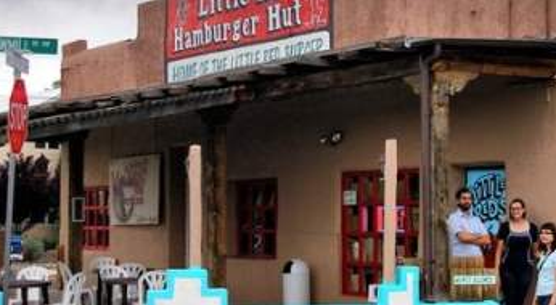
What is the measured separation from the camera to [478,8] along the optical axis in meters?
13.2

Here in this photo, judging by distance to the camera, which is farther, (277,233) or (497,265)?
(277,233)

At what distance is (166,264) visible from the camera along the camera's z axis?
61.2 feet

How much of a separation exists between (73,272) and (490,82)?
357 inches

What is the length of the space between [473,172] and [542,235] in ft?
9.95

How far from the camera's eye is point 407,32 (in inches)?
550

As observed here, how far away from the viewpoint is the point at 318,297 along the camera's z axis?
15319 millimetres

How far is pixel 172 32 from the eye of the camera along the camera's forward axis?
1813cm

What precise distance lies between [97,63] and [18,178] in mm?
20682

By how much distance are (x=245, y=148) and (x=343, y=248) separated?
9.02 feet

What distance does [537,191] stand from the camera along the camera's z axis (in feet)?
40.9

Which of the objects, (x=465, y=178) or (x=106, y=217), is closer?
(x=465, y=178)

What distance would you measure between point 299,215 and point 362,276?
4.85 ft

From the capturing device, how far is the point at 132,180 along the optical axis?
64.2 feet

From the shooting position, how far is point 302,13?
15.5 meters

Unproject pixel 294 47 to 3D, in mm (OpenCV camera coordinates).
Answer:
(223, -1394, 15613)

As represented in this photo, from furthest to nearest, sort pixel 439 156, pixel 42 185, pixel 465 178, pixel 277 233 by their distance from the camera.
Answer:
pixel 42 185 → pixel 277 233 → pixel 465 178 → pixel 439 156

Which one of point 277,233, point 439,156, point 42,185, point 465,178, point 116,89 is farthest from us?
point 42,185

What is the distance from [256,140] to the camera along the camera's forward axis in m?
16.8

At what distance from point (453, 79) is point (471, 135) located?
2.20m

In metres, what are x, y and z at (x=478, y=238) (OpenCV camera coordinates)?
(1.96, 0.84, 11.54)

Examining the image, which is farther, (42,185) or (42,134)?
(42,185)

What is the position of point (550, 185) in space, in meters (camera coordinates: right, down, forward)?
(2.85, 0.34, 12.33)
